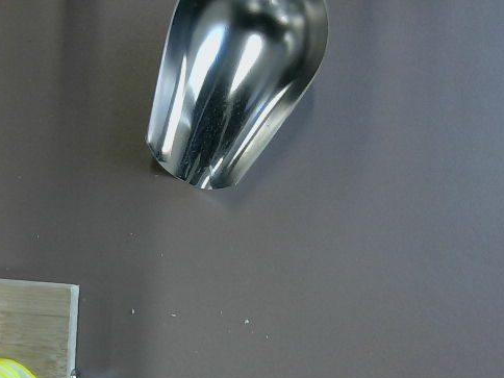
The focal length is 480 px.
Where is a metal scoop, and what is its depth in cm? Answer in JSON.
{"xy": [246, 46], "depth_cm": 31.3}
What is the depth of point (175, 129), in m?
0.32
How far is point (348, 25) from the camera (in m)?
0.34
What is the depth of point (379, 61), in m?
0.33
